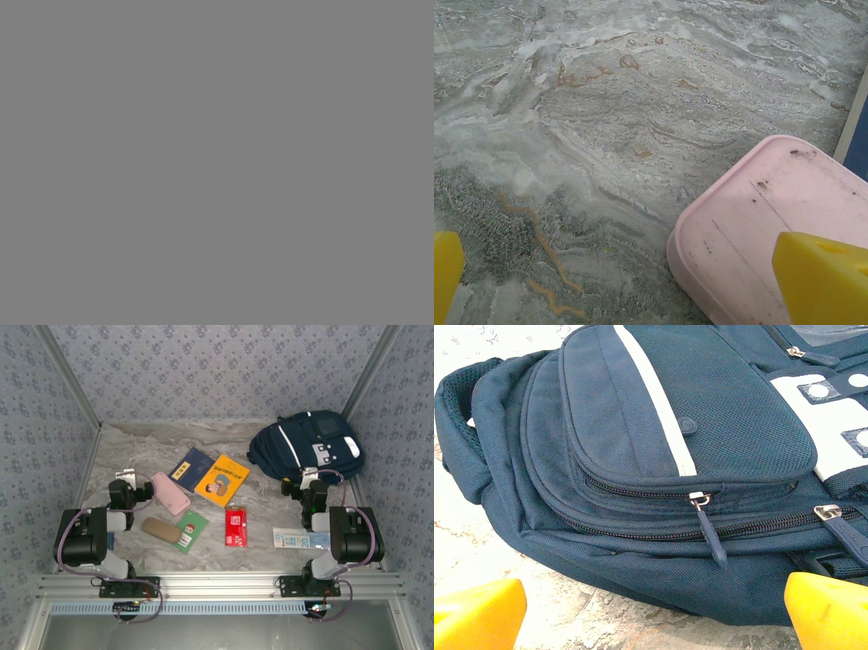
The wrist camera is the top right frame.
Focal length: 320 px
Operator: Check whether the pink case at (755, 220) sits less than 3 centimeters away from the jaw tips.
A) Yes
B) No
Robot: B) No
